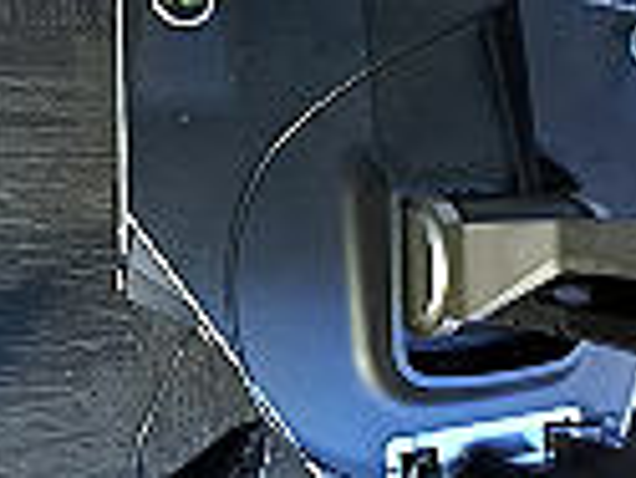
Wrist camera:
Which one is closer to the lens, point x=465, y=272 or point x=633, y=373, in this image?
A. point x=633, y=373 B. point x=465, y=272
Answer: B
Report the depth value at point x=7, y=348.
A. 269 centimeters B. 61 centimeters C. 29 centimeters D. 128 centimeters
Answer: B
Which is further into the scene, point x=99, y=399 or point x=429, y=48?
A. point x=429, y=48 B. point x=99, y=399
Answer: B
